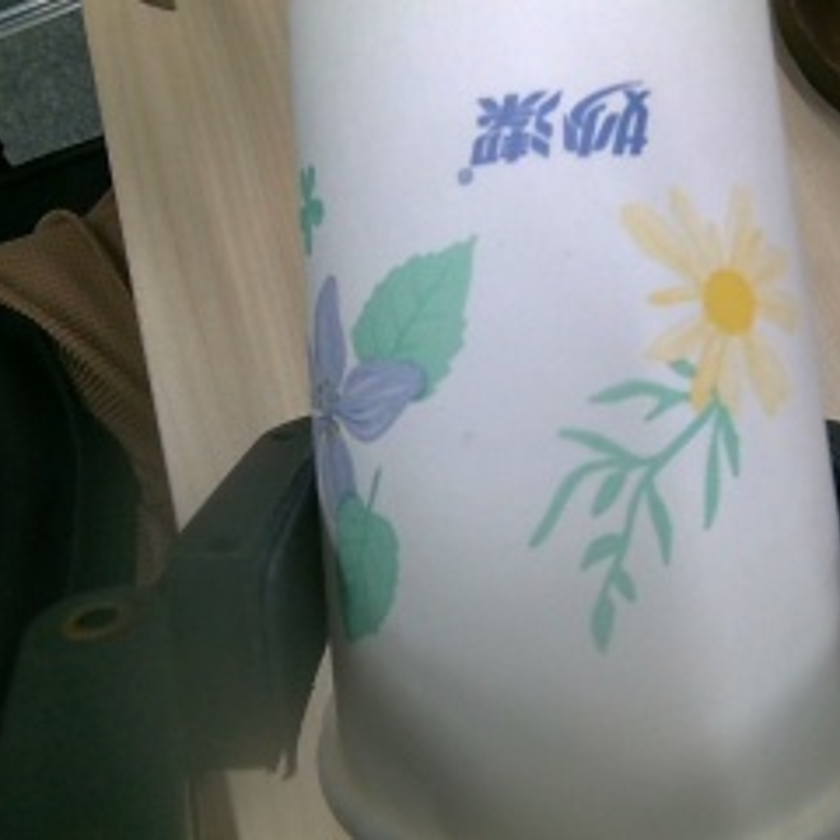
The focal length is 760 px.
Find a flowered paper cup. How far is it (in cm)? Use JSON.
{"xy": [596, 645], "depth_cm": 5.3}
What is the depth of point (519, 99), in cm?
5.7
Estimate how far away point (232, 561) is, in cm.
6.1
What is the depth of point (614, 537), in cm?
5.4
